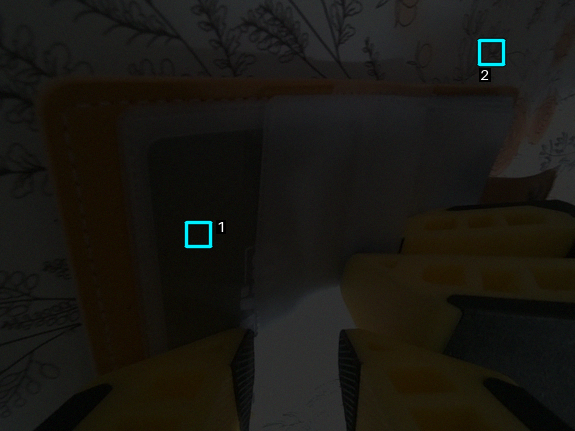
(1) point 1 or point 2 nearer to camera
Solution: Point 1.
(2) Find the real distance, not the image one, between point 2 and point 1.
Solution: Roughly 0.130 m.
